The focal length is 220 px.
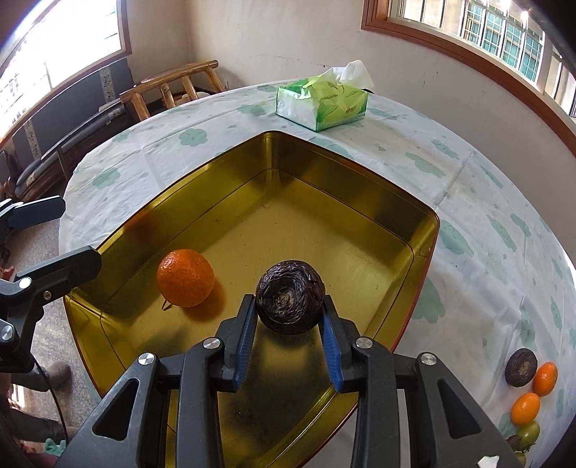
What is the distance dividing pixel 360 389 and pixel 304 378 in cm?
7.0

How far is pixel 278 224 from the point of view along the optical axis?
18.8 cm

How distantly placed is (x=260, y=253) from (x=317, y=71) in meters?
1.16

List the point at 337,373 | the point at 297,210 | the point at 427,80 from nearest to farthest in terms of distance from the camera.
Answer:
1. the point at 337,373
2. the point at 297,210
3. the point at 427,80

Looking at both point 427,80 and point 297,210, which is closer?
point 297,210

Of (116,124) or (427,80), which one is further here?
(116,124)

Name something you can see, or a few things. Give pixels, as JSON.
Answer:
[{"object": "dark bench", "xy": [68, 143]}]

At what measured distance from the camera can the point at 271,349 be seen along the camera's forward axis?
0.431 feet

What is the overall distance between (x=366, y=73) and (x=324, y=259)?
314 millimetres

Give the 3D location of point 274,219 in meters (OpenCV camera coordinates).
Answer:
(-0.011, -0.021, 0.191)

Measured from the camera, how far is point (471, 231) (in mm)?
195

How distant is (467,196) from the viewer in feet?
0.77

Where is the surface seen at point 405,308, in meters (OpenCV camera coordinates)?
(0.066, 0.035, 0.106)

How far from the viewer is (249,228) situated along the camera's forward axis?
0.18 m

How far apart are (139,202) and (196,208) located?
0.09 meters

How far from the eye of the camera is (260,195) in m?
0.21

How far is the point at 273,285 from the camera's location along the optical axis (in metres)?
0.11

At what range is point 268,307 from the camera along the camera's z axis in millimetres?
108
